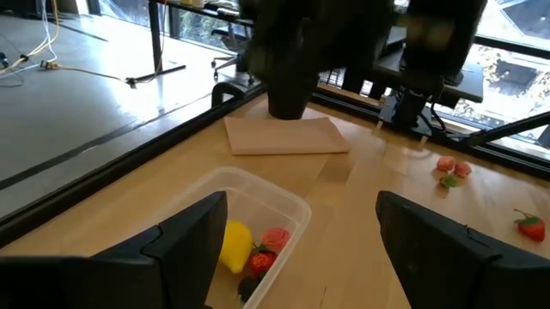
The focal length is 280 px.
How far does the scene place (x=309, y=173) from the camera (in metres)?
0.477

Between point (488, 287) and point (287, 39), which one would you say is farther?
point (287, 39)

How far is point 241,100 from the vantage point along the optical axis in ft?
2.116

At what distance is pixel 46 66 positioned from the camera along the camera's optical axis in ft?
7.873

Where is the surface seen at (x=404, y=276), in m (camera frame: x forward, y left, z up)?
(0.087, -0.040, -0.038)

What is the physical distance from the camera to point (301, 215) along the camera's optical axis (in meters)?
0.287

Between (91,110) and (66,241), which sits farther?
(91,110)

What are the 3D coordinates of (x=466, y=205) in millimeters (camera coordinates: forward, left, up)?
(479, -327, -84)

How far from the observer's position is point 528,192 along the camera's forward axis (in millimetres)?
539

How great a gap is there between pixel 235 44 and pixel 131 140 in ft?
4.934

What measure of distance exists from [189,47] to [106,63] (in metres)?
1.039

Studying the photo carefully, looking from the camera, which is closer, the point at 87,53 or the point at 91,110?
the point at 91,110

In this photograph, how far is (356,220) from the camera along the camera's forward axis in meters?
0.403

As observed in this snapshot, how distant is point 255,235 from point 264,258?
4.9cm

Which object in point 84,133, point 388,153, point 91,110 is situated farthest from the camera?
point 91,110

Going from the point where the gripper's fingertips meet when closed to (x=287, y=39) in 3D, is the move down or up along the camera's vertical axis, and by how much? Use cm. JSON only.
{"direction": "up", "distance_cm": 9.6}

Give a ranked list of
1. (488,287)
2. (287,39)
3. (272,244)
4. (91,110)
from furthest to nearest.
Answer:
1. (91,110)
2. (272,244)
3. (287,39)
4. (488,287)

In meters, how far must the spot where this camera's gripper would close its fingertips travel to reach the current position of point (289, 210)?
0.193

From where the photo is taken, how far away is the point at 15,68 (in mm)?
2267

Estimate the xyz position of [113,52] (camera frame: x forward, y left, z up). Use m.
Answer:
(2.930, 1.739, 1.110)

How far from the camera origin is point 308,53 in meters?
0.177

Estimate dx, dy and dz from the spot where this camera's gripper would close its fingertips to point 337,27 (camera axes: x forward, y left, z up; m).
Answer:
(0.059, -0.026, 0.098)

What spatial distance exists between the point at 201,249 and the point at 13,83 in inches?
113.43

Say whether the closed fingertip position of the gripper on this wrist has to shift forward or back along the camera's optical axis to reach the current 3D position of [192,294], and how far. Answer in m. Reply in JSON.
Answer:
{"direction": "back", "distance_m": 0.033}

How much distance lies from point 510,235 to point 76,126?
2193 mm

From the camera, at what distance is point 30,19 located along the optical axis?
10.605 feet

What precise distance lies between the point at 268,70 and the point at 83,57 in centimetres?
329.4
